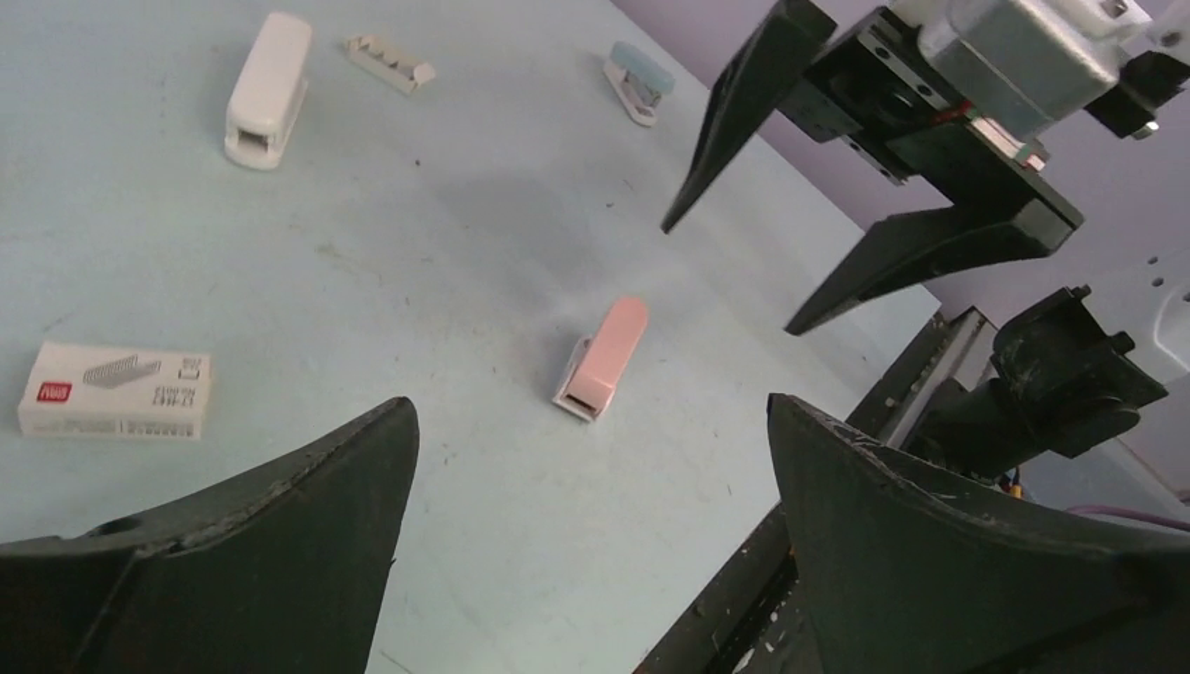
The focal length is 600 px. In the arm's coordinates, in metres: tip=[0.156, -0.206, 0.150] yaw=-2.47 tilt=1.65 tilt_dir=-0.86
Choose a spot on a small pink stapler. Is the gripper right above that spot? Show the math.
Small pink stapler: at (601, 354)
Where the gripper would land: (436, 610)
Gap right in the image ≈ 0.054 m
Gap up in the image ≈ 0.127 m
Image right, in the arm's axes = (cos(yaw), sin(yaw)) = (cos(-2.47), sin(-2.47)) = (-0.783, -0.622)
Image up, in the arm's axes = (-sin(yaw), cos(yaw)) = (0.622, -0.783)
Move = gap right × image right + gap up × image up = 0.054 × (-0.783, -0.622) + 0.127 × (0.622, -0.783) = (0.037, -0.133) m
New position = tip + move = (0.156, -0.206) + (0.037, -0.133) = (0.193, -0.339) m
Distance to move = √(0.037² + (-0.133)²) = 0.138 m
Lined up (within 0.02 m)? 0.138 ≥ 0.02, so no
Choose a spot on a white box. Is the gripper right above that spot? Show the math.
White box: at (105, 392)
Where the gripper would land: (436, 610)
Gap right in the image ≈ -0.140 m
Gap up in the image ≈ 0.050 m
Image right, in the arm's axes = (cos(yaw), sin(yaw)) = (cos(-2.47), sin(-2.47)) = (-0.783, -0.622)
Image up, in the arm's axes = (-sin(yaw), cos(yaw)) = (0.622, -0.783)
Move = gap right × image right + gap up × image up = -0.140 × (-0.783, -0.622) + 0.050 × (0.622, -0.783) = (0.141, 0.048) m
New position = tip + move = (0.156, -0.206) + (0.141, 0.048) = (0.297, -0.158) m
Distance to move = √(0.141² + 0.048²) = 0.149 m
Lined up (within 0.02 m)? 0.149 ≥ 0.02, so no
